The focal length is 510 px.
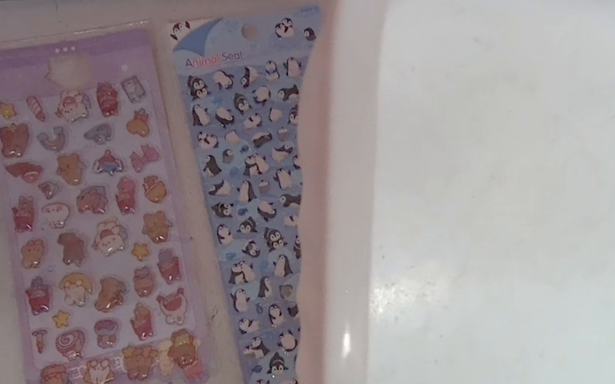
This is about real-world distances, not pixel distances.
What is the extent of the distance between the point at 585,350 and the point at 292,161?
20.1 cm

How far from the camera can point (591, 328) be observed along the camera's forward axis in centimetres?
14.7

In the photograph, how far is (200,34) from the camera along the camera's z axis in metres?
0.330

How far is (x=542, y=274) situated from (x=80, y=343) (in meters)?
0.234

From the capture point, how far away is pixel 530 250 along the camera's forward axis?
14.2 centimetres

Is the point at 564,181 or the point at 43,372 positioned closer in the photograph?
the point at 564,181

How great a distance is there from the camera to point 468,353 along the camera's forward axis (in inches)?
5.45

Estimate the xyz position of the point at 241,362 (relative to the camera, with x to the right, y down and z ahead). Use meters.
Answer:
(-0.036, 0.089, 0.277)

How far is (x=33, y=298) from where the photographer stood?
27.6cm

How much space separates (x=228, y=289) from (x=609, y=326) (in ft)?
0.641

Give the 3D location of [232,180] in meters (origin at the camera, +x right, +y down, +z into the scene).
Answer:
(-0.043, -0.005, 0.308)

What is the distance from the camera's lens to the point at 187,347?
274mm

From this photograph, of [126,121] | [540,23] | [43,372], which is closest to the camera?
[540,23]

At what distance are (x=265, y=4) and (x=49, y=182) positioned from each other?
0.164 m

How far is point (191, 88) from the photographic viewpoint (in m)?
0.320

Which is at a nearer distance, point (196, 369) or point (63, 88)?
point (196, 369)

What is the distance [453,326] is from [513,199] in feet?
0.121

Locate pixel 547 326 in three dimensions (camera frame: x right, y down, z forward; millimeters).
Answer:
(70, 37, 144)

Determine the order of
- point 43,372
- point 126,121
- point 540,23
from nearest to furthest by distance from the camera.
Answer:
point 540,23 → point 43,372 → point 126,121

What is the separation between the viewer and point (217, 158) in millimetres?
310

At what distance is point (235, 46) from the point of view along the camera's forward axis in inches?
13.05

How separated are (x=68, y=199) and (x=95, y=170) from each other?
0.021 m

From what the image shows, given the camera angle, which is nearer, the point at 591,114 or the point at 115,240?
the point at 591,114
